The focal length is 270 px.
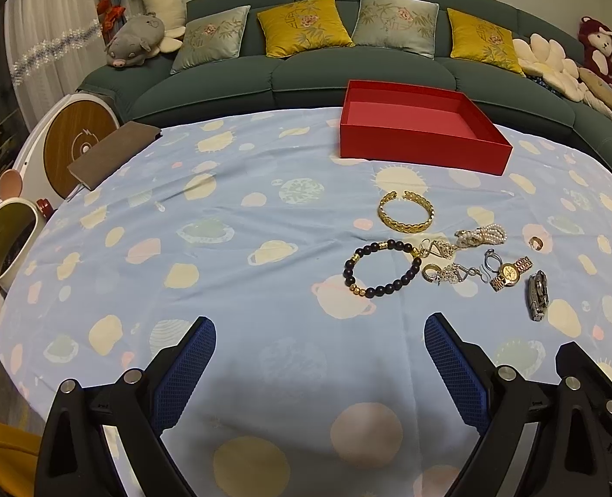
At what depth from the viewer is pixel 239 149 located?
0.385m

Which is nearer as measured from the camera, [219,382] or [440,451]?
[440,451]

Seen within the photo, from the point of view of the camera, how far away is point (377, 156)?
32.6 centimetres

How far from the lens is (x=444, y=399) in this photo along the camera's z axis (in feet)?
0.473

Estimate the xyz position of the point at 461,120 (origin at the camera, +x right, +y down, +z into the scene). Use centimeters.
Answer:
(30.0, -25.2, 41.6)

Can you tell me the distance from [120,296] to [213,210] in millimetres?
144

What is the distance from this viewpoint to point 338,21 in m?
0.980

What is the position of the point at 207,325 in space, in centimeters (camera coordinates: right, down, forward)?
(-4.3, 3.3, 10.8)

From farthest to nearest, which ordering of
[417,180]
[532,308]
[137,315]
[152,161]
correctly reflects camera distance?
1. [152,161]
2. [417,180]
3. [137,315]
4. [532,308]

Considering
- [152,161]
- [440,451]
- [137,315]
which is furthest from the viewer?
[152,161]

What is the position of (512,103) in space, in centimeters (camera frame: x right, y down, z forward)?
(81.1, -58.2, 71.2)

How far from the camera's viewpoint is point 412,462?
0.393 feet

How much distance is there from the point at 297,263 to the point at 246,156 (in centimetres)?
21.0

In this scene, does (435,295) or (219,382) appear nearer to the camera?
(219,382)

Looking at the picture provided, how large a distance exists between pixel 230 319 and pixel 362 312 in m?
0.104

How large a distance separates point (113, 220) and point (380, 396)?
38.2cm

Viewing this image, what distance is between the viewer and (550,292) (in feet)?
0.581

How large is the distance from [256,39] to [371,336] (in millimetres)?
1510

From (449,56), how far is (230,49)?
1.106 m

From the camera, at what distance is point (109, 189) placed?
0.371m

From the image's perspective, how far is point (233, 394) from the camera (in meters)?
0.164

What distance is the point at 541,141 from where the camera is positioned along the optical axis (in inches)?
14.61

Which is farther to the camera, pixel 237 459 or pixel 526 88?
pixel 526 88
